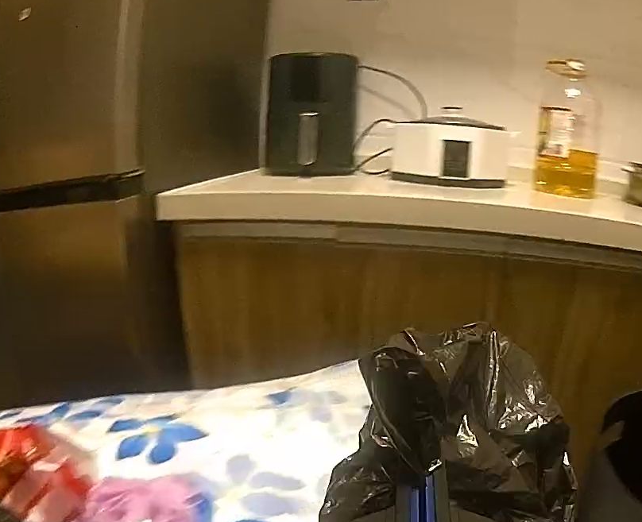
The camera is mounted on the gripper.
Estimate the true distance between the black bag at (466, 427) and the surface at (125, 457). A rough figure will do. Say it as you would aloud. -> three hundred sixty-three millimetres
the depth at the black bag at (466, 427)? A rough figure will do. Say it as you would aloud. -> one hundred twenty-six millimetres
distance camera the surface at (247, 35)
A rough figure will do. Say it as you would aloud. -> one thousand two hundred twenty-eight millimetres
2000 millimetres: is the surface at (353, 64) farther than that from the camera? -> no
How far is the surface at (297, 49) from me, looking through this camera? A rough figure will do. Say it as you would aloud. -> one thousand three hundred forty-seven millimetres
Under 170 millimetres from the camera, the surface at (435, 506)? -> yes
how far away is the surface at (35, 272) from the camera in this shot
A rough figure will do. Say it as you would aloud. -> eight hundred seventy-six millimetres
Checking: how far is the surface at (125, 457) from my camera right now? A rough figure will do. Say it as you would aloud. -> three hundred eighty-nine millimetres
